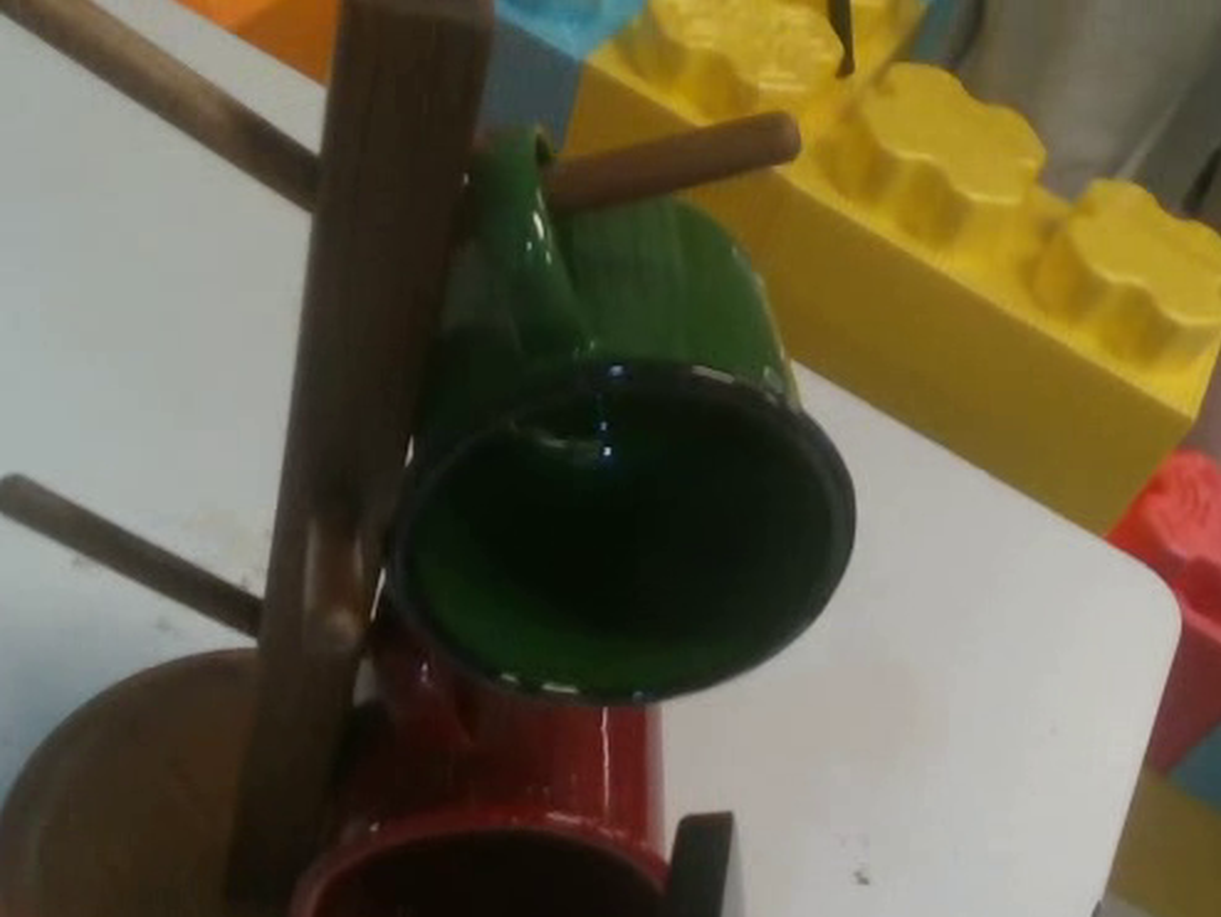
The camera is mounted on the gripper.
Ignore everything else; how wide is the green mug at (629, 512)? Measure in centimeters. A rough figure will do.
8 cm
